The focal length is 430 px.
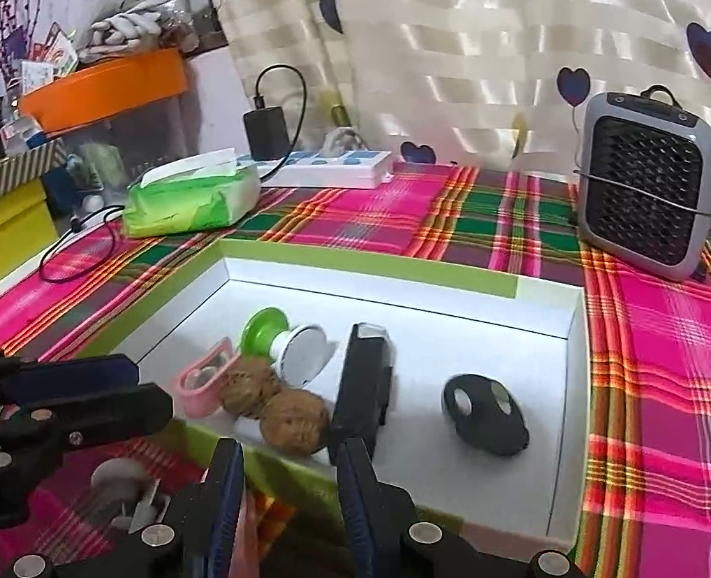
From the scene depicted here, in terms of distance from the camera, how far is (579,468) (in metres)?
0.129

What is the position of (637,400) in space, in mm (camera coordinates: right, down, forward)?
(155, 52, 191)

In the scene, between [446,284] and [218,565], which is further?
[446,284]

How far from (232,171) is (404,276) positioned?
24.7cm

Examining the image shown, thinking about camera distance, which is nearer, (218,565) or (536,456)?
(218,565)

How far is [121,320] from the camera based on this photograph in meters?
0.225

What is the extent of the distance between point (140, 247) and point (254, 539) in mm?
347

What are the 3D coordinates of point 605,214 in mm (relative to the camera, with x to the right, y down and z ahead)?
(206, -65, 305)

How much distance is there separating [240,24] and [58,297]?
44.0 cm

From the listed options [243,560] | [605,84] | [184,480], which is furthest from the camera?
[605,84]

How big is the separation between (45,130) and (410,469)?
69.0cm

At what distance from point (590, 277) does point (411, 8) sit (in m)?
0.355

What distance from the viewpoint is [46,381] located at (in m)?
0.135

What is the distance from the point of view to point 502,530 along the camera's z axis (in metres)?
0.110

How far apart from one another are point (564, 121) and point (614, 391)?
35.8cm

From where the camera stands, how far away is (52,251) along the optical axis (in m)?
0.448

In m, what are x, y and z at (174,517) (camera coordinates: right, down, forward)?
(-0.037, 0.048, 0.075)

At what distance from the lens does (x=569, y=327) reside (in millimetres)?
226

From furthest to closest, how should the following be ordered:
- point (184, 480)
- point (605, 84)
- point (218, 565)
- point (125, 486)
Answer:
1. point (605, 84)
2. point (184, 480)
3. point (125, 486)
4. point (218, 565)

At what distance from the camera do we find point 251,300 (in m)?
0.291

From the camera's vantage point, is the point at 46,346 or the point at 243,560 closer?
the point at 243,560

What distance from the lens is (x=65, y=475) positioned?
16.7 cm

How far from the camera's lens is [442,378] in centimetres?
21.5
